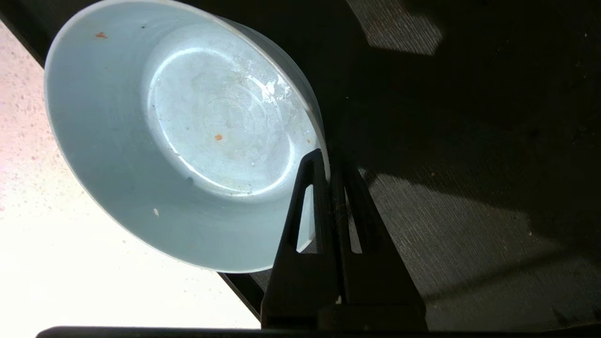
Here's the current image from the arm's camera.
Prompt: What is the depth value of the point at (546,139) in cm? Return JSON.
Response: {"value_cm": 12.4}

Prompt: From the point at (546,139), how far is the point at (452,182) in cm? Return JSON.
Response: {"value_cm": 4.1}

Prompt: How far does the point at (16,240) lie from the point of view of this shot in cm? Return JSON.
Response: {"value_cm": 33.9}

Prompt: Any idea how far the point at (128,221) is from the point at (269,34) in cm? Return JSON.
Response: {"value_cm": 11.8}

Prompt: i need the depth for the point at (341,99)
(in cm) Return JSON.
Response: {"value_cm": 14.9}

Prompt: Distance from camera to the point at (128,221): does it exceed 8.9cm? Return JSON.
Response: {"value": true}

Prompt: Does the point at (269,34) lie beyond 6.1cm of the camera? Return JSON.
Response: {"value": true}

